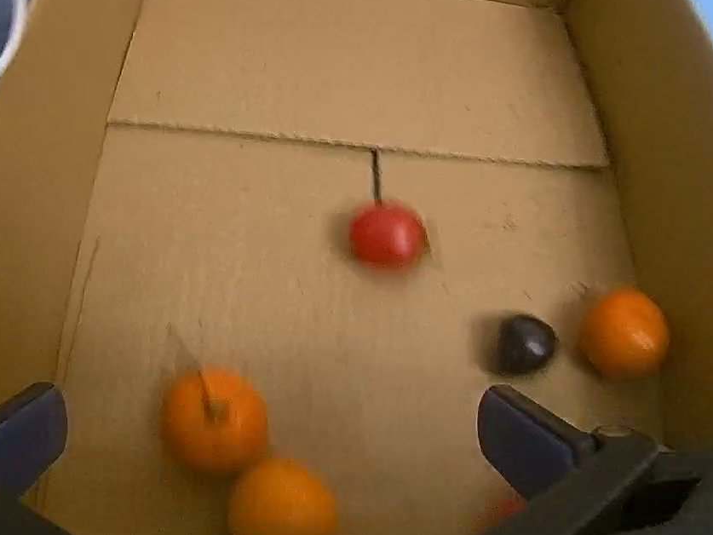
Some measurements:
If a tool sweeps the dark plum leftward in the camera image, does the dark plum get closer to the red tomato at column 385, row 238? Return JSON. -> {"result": "yes"}
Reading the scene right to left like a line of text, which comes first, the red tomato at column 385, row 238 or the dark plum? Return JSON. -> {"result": "the dark plum"}
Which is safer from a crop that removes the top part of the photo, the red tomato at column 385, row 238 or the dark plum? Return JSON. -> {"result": "the dark plum"}
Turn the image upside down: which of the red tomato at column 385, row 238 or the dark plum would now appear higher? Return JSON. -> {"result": "the dark plum"}
